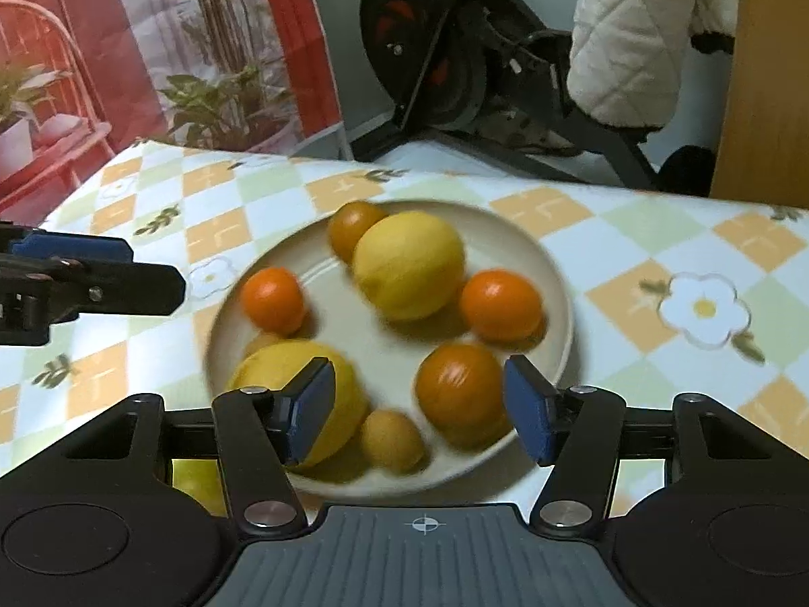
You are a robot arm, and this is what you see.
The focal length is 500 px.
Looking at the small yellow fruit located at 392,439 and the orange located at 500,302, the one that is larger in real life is the orange.
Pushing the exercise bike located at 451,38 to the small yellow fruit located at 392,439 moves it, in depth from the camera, closer
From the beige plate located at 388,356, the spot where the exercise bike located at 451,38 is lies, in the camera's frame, 8.5 centimetres to the right, 54.1 centimetres up and 82.0 centimetres forward.
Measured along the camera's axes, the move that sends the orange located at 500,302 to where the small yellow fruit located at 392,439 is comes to 5.1 centimetres to the left, 5.4 centimetres down and 4.1 centimetres back.
